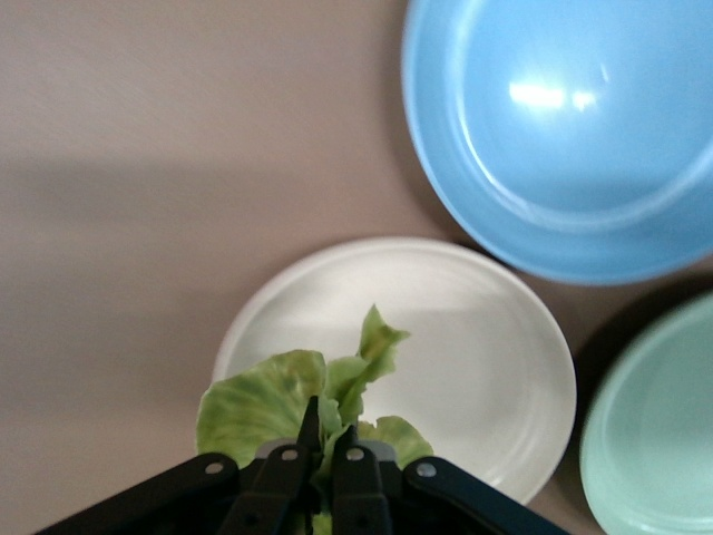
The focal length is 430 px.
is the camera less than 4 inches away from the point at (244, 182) no
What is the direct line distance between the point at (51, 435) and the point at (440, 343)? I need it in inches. 9.8 inches
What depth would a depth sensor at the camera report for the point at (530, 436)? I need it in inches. 10.0 inches
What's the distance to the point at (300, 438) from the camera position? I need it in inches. 5.2 inches
